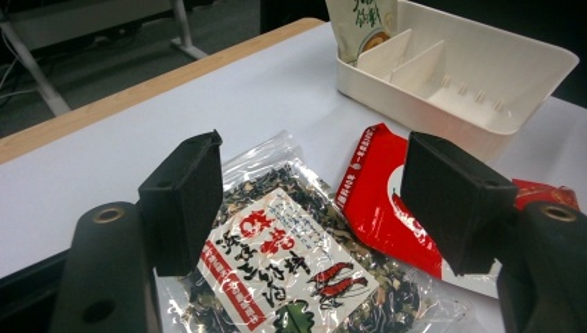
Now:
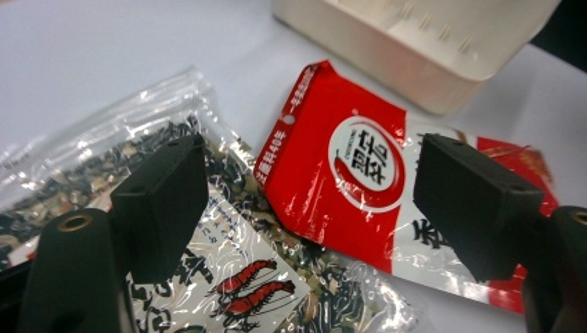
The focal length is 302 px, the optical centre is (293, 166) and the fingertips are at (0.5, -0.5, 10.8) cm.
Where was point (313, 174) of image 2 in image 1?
[377, 204]
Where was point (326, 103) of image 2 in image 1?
[383, 154]
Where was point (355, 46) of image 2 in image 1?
[403, 111]
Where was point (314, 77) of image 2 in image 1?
[373, 135]
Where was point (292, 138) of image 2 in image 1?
[360, 179]
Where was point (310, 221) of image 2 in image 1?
[376, 237]
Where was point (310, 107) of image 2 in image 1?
[372, 157]
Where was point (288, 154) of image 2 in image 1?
[358, 190]
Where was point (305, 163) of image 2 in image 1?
[370, 196]
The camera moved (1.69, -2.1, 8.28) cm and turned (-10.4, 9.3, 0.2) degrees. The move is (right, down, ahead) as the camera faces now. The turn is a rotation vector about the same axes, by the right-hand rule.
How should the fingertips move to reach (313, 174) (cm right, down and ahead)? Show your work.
Same point in image 1: (377, 204)
Lens distortion: small
Without the rotation = (377, 204) rotated by (10.4, -9.3, -0.2) degrees = (326, 148)
Disparity in y = 148 - 174 = -26 px
Pixels from centre = 148 - 166 = -18 px
Depth = (focal length * move down - pixels from centre * move ahead) / disparity = (302 * (-2.1) - (-18) * 8.28) / (-26) = (-634.2 - (-149.04)) / (-26) = -485.16 / (-26) = 18.7 cm
Right of the camera = (x - centre x) * depth / focal length = (313 - 293) * 18.7 / 302 = 1.2 cm
Down from the camera = (y - centre y) * depth / focal length = (174 - 166) * 18.7 / 302 = 0.5 cm
Offset = (right, down, depth) - fingertips = (1.2, 0.5, 18.7) - (0.5, -0.5, 10.8) = (0.7, 1.0, 7.9) cm
Between the fingers? no
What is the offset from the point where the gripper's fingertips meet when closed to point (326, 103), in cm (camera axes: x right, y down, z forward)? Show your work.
Same point in image 1: (383, 154)
Lens distortion: small
Without the rotation = (383, 154) rotated by (10.4, -9.3, -0.2) degrees = (333, 99)
Disparity in x = 333 - 326 = 7 px, too small to triangulate
Depth: about 23.7 cm
Right of the camera = (x - centre x) * depth / focal length = (326 - 293) * 23.7 / 302 = 2.6 cm
Down from the camera = (y - centre y) * depth / focal length = (103 - 166) * 23.7 / 302 = -4.9 cm
Offset = (right, down, depth) - fingertips = (2.6, -4.9, 23.7) - (0.5, -0.5, 10.8) = (2.1, -4.4, 12.9) cm
Between the fingers? no
